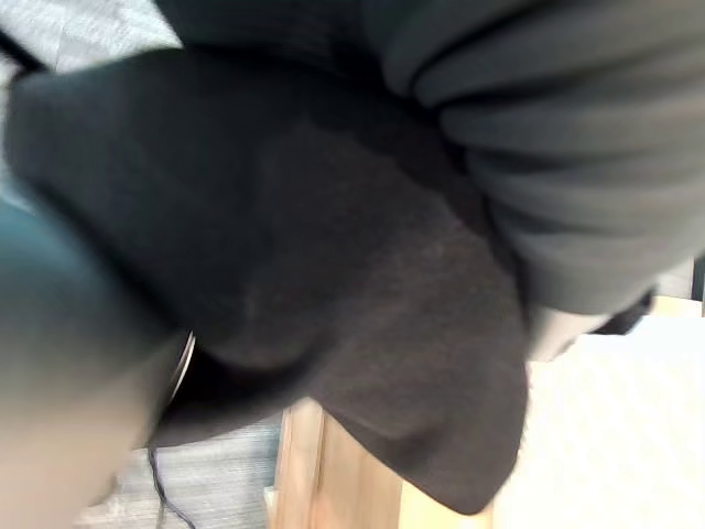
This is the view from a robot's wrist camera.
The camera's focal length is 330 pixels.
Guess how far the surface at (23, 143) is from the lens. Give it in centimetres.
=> about 9.7 centimetres
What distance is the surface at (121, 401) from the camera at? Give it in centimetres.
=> about 8.9 centimetres
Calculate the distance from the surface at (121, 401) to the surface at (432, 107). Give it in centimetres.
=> about 10.5 centimetres
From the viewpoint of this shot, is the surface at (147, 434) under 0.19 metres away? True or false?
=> true
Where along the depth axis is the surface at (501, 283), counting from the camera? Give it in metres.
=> about 0.080 metres
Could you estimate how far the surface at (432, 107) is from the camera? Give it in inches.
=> about 2.6 inches
